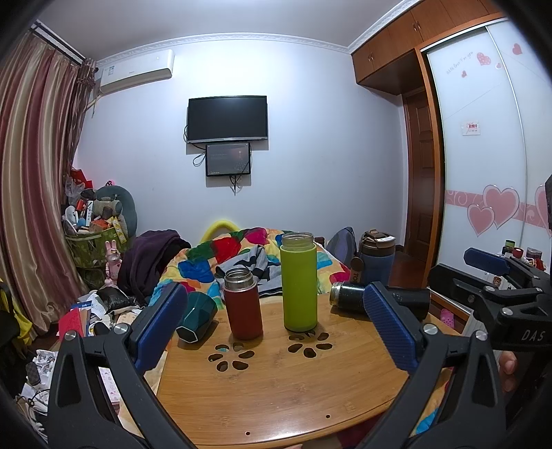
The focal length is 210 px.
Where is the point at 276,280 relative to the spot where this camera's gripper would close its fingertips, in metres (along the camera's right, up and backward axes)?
(0.001, -0.167, -0.600)

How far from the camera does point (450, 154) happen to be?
1071 millimetres

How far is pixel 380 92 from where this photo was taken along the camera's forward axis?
202.6cm

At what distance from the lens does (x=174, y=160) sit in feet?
5.71

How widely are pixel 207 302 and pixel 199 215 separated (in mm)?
1646

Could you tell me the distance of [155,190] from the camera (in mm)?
1751

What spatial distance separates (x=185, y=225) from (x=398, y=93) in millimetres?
2945

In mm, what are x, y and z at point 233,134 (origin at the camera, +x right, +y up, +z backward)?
(-389, 800, -1761)

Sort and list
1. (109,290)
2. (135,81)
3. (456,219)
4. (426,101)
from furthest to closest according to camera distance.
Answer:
1. (426,101)
2. (135,81)
3. (456,219)
4. (109,290)

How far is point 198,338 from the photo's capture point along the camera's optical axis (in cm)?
31.6

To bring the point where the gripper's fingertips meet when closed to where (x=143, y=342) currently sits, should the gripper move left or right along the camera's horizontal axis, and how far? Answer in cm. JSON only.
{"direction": "left", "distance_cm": 5.1}

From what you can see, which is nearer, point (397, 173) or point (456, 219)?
point (456, 219)

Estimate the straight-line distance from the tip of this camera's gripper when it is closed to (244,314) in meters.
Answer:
0.24

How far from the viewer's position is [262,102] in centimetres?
174.9

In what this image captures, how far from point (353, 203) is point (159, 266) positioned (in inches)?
77.11

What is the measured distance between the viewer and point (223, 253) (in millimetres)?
943

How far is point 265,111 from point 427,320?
195.5 cm

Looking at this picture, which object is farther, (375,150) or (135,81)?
(375,150)

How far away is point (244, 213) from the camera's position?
1984 mm

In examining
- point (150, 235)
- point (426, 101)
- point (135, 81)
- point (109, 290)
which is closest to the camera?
point (109, 290)

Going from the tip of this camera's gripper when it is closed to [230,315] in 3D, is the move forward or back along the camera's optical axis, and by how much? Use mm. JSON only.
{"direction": "forward", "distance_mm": 205}

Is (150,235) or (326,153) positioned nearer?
(150,235)

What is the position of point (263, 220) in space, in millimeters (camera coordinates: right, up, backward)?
(-124, 27, -2033)

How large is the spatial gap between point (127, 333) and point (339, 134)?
2.31m

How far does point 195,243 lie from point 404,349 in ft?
6.73

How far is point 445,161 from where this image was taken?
1127 mm

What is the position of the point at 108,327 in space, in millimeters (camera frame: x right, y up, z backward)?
(-635, -391, -538)
